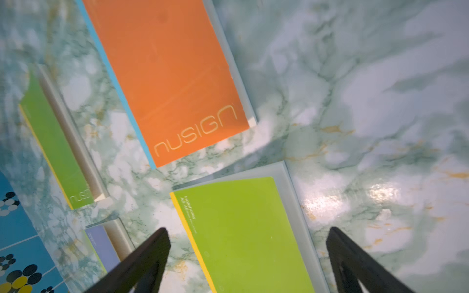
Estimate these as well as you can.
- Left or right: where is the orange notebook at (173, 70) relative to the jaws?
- Left
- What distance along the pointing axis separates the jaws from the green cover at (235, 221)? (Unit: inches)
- Approx. 2.1 inches
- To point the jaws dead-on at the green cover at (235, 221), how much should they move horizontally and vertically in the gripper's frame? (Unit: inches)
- Left by 0.3 inches / down by 2.1 inches
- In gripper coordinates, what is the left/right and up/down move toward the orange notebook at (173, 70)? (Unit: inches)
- Left by 2.5 inches / up by 3.0 inches
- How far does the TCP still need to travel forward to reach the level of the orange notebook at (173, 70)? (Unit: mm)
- Approx. 99 millimeters
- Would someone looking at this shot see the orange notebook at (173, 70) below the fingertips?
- No
